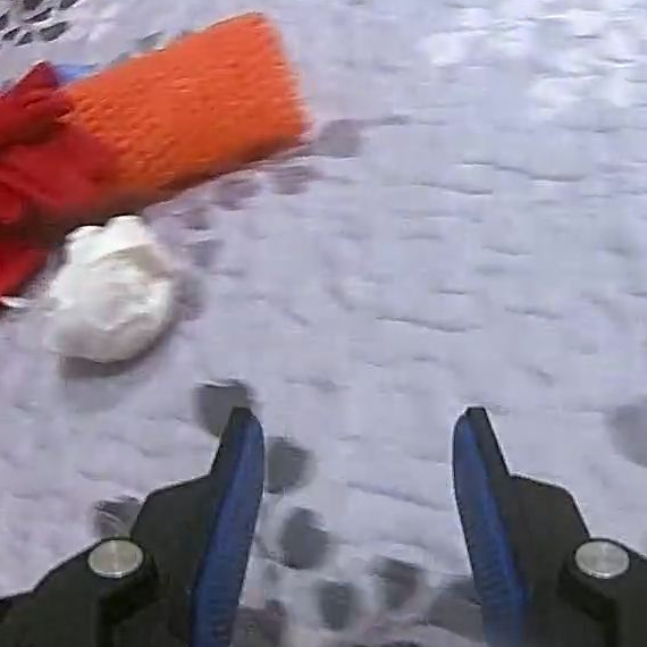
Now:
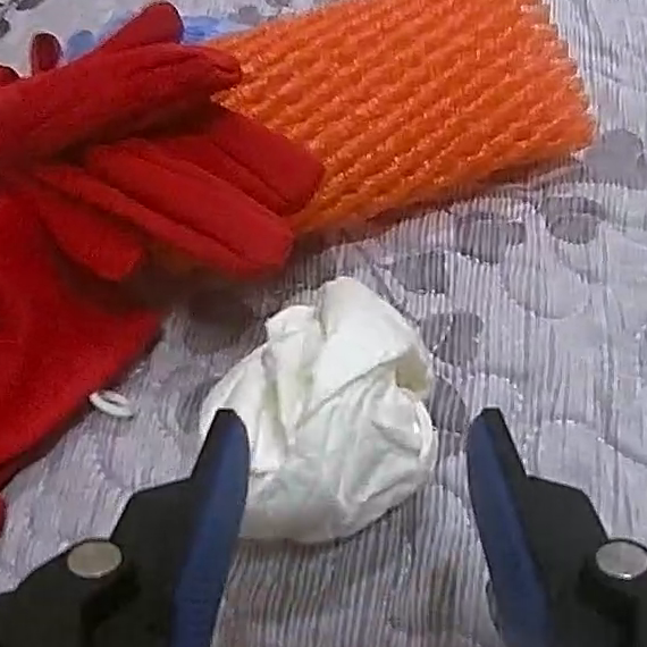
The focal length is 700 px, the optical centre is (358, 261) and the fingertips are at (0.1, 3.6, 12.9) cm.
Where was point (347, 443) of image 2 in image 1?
[97, 291]
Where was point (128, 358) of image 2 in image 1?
[25, 274]
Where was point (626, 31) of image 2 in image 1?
[371, 47]
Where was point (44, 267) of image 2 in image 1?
out of view
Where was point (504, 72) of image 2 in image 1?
[245, 88]
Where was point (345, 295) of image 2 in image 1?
[118, 222]
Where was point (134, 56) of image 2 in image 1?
[26, 96]
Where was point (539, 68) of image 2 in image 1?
[268, 84]
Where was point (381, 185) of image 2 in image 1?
[165, 164]
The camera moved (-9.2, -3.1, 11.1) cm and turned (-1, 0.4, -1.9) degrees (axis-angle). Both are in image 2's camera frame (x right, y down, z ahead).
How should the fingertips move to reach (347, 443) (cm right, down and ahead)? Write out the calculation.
In image 1: (97, 291)
Lens distortion: too large to triangulate
Depth by eye ≈ 12.8 cm
Right of the camera = (x - centre x) · depth / focal length = (347 - 358) · 12.8 / 700 = -0.2 cm
Down from the camera = (y - centre y) · depth / focal length = (443 - 261) · 12.8 / 700 = 3.3 cm
Offset = (right, down, depth) - fingertips = (-0.2, 3.3, 12.8) - (0.1, 3.6, 12.9) = (-0.3, -0.3, -0.1) cm
Between the fingers? yes
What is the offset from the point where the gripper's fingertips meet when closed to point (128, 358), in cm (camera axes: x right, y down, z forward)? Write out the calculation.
In image 1: (25, 274)
Lens distortion: too large to triangulate
Depth by eye ≈ 18.5 cm
Right of the camera ≈ -6.3 cm
Down from the camera ≈ 2.7 cm
Offset = (right, down, depth) - fingertips = (-6.3, 2.7, 18.5) - (0.1, 3.6, 12.9) = (-6.4, -0.9, 5.6) cm
Between the fingers? no
